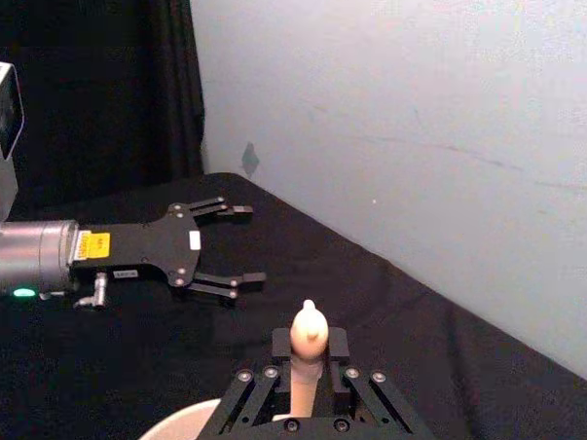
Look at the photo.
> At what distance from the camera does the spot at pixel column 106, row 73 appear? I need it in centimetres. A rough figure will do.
80cm, roughly.
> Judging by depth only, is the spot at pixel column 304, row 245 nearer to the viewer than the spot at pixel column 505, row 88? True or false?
false
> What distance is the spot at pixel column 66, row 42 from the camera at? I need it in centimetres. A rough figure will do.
Depth: 75cm.
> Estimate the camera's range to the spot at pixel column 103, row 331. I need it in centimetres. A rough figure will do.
About 40cm.
